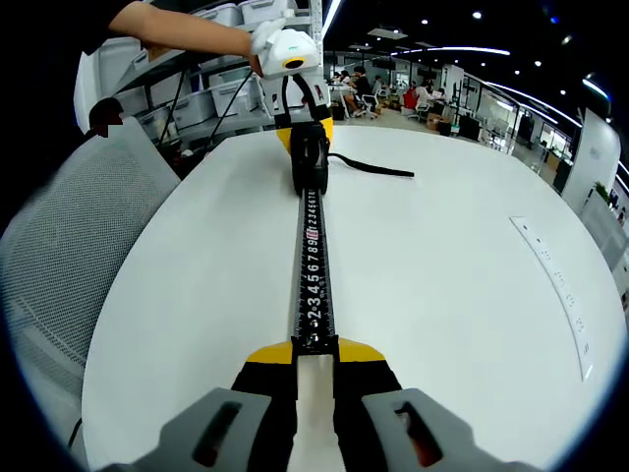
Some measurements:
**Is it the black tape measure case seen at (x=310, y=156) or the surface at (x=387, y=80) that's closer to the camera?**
black tape measure case seen at (x=310, y=156)

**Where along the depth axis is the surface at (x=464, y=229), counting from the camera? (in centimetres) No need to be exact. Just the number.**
21

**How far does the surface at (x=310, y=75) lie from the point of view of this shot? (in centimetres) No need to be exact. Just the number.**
23

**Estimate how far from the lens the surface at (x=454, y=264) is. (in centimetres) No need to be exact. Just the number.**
18

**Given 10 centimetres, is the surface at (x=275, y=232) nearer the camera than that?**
No.

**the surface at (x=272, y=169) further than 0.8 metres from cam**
No.

